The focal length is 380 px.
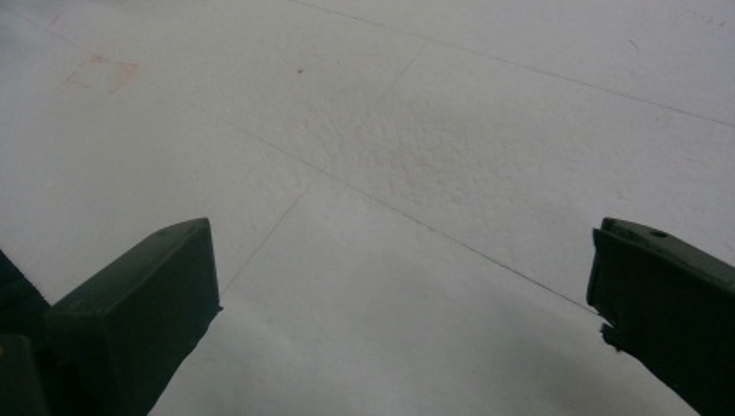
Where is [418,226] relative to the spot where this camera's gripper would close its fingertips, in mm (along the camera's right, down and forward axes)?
(12, 1, 36)

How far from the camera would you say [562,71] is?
6.83 inches

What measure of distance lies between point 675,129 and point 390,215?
0.12 meters

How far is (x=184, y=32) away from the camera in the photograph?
0.24m

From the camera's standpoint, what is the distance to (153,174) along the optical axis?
0.18 meters

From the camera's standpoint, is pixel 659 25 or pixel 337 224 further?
pixel 659 25

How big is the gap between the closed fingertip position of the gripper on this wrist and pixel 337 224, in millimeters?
47

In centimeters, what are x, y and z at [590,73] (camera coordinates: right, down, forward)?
(10.2, -6.1, 17.1)

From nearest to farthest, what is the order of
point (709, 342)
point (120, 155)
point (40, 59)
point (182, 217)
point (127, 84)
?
point (709, 342)
point (182, 217)
point (120, 155)
point (127, 84)
point (40, 59)

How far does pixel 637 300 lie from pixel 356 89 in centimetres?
15.0

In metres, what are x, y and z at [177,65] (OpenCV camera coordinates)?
(-0.112, -0.085, 0.223)

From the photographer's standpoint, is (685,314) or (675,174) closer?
(685,314)

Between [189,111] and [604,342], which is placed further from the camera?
[189,111]

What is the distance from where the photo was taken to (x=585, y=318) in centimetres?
12.3

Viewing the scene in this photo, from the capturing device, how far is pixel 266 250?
0.15 m

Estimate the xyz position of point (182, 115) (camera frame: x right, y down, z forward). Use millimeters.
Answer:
(-99, -50, 201)

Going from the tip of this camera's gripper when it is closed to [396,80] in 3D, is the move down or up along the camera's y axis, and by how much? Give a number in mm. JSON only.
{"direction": "up", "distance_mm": 70}

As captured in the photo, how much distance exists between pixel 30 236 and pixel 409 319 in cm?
18.3

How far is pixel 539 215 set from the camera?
143 mm

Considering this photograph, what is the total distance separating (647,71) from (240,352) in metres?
0.21

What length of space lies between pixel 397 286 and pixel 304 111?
100 mm

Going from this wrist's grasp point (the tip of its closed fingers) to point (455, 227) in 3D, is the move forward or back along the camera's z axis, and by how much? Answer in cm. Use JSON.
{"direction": "forward", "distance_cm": 3.3}

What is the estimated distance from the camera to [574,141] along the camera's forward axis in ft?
0.51

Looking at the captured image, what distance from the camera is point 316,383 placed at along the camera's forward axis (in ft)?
0.42

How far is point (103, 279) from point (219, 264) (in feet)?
0.30

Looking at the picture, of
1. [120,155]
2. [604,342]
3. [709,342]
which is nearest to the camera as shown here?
[709,342]

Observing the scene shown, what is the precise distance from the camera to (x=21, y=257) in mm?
173
